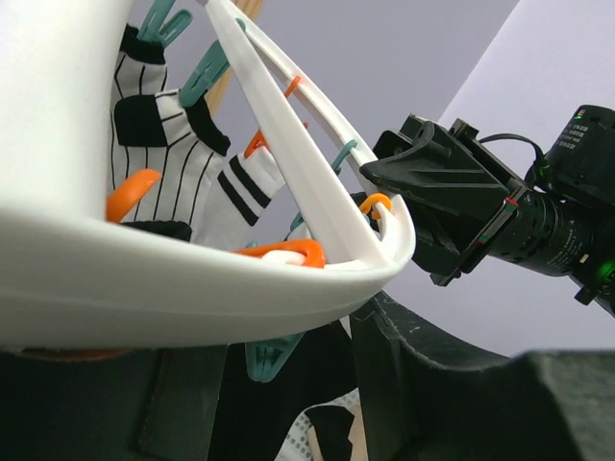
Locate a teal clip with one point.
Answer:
(267, 356)

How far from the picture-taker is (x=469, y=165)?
0.754 ft

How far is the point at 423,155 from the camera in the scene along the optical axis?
0.23m

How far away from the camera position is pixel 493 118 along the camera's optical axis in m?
0.82

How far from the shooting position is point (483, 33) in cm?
79.7

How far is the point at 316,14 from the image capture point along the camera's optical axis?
20.69 inches

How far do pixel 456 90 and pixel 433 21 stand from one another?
228mm

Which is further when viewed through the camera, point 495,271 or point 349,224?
point 495,271

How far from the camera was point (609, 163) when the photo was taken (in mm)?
241

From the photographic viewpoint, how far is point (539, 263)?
10.73 inches

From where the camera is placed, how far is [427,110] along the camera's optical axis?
84.2cm

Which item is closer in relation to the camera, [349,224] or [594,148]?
[349,224]

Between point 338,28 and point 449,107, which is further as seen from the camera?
point 449,107

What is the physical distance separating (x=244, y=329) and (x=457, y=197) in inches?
6.34

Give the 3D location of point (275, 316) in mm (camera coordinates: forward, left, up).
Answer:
(77, 6, -17)

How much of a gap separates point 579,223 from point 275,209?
1.711ft

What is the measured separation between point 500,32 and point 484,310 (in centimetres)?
61.3

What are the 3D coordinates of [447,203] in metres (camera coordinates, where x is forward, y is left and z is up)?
(0.200, -0.075, 0.016)
